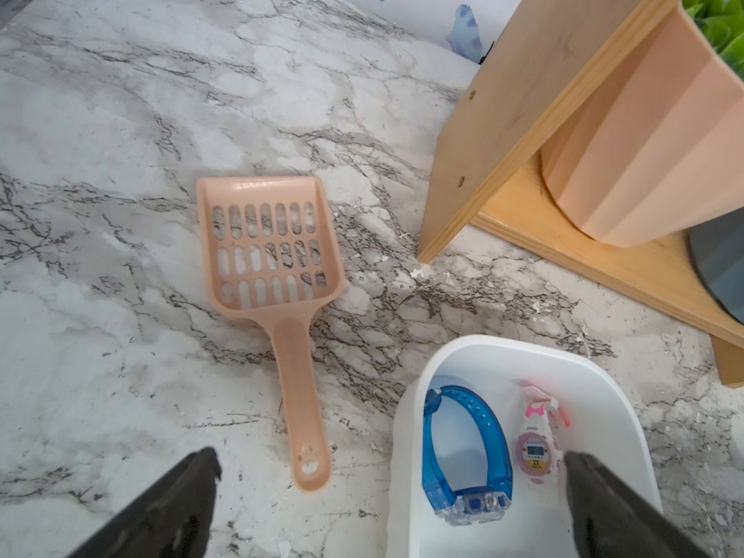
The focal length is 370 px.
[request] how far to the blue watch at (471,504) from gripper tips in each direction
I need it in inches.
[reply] 1.9 inches right, 4.7 inches down, 2.6 inches forward
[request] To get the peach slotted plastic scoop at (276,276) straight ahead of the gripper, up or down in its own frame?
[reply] Down
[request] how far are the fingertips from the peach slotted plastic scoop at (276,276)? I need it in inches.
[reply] Roughly 7.5 inches
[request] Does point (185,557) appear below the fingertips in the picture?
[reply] Yes
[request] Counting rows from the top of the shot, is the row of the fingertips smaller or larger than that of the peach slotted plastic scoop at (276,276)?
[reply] Larger
